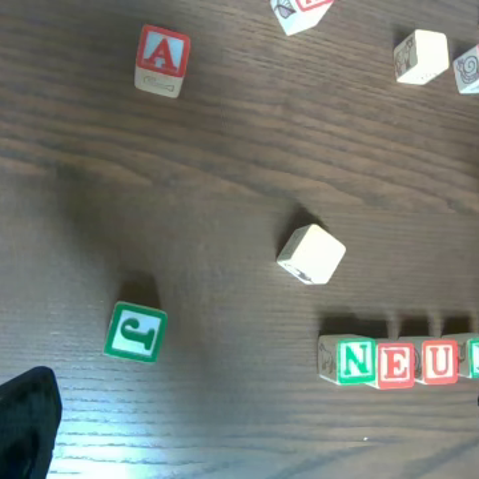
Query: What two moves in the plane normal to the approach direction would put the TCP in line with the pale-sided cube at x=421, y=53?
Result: right 4.7 inches; up 2.2 inches
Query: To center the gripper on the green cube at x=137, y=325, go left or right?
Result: left
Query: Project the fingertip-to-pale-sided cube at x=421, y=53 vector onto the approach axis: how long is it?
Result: 11.5 inches
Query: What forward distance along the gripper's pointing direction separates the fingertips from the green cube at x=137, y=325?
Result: 5.1 inches
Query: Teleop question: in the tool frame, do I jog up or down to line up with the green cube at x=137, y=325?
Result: down
